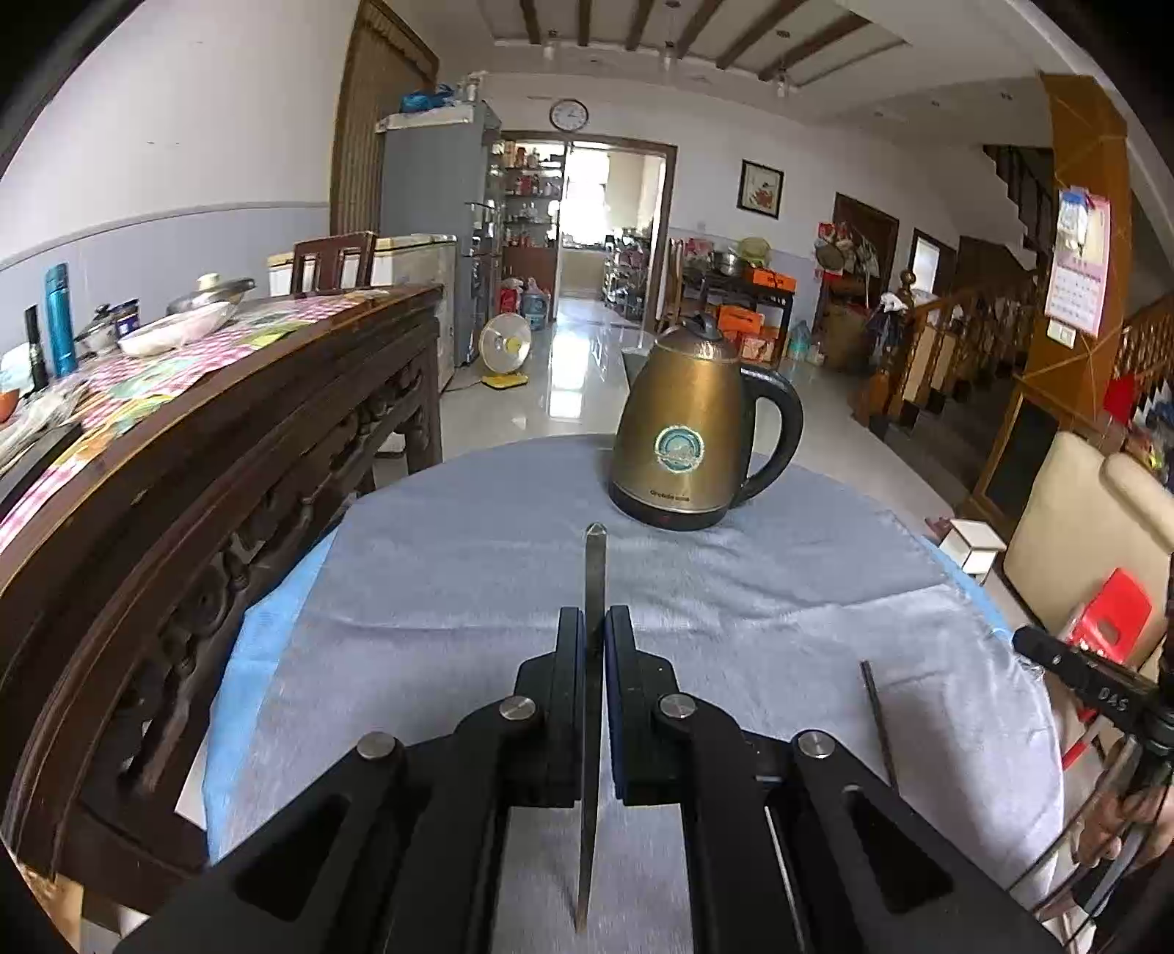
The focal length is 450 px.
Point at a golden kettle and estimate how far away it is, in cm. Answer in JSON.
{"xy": [682, 445], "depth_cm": 45.1}
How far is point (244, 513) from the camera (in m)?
0.299
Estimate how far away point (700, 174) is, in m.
3.329
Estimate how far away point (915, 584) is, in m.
0.438
